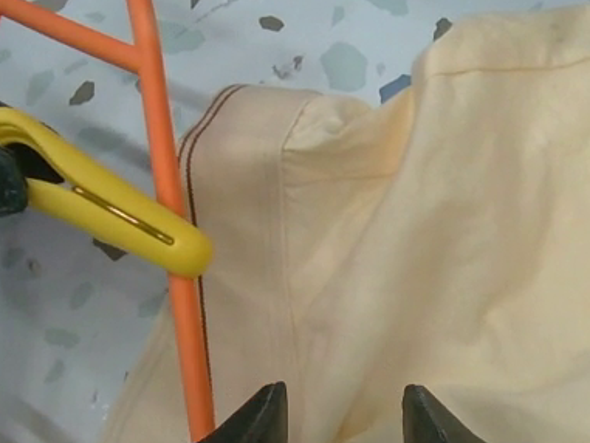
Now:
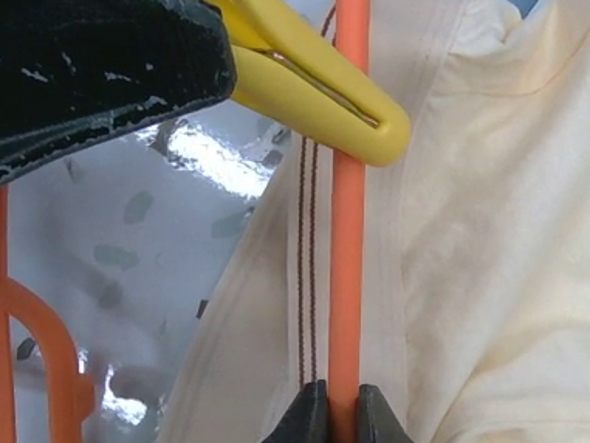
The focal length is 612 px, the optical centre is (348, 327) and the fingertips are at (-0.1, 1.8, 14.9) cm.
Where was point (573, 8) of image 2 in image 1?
[415, 90]
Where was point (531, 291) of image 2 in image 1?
[413, 358]
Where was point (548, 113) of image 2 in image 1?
[389, 187]
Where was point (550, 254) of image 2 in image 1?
[423, 319]
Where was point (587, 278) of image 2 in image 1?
[471, 339]
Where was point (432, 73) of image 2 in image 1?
[274, 169]
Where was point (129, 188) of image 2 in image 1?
[75, 280]
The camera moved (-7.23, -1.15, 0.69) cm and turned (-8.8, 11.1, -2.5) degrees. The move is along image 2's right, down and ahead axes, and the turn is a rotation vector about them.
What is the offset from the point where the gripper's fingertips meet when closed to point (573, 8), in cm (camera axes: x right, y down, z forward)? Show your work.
In image 1: (415, 90)
Lens distortion: small
Without the rotation = (415, 90) rotated by (8.8, -11.1, 2.5) degrees = (310, -24)
Disparity in x = 310 - 573 = -263 px
Pixels from centre = 310 - 348 = -38 px
Depth = (focal length * move right - pixels from centre * move ahead) / disparity = (612 * (-7.23) - (-38) * 0.69) / (-263) = (-4424.76 - (-26.22)) / (-263) = -4398.54 / (-263) = 16.7 cm
Right of the camera = (x - centre x) * depth / focal length = (573 - 348) * 16.7 / 612 = 6.1 cm
Down from the camera = (y - centre y) * depth / focal length = (8 - 327) * 16.7 / 612 = -8.7 cm
From the fingertips = (right, down, depth) - fingertips = (6.1, -8.7, 16.7) - (-0.1, 1.8, 14.9) = (6.2, -10.5, 1.8) cm
Between the fingers? no
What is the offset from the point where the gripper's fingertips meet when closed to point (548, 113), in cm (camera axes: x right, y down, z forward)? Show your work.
In image 1: (389, 187)
Lens distortion: small
Without the rotation = (389, 187) rotated by (8.8, -11.1, 2.5) degrees = (277, 82)
Disparity in x = 277 - 548 = -271 px
Pixels from centre = 277 - 348 = -71 px
Depth = (focal length * move right - pixels from centre * move ahead) / disparity = (612 * (-7.23) - (-71) * 0.69) / (-271) = (-4424.76 - (-48.99)) / (-271) = -4375.77 / (-271) = 16.1 cm
Right of the camera = (x - centre x) * depth / focal length = (548 - 348) * 16.1 / 612 = 5.3 cm
Down from the camera = (y - centre y) * depth / focal length = (113 - 327) * 16.1 / 612 = -5.6 cm
From the fingertips = (right, down, depth) - fingertips = (5.3, -5.6, 16.1) - (-0.1, 1.8, 14.9) = (5.4, -7.4, 1.2) cm
Between the fingers? no
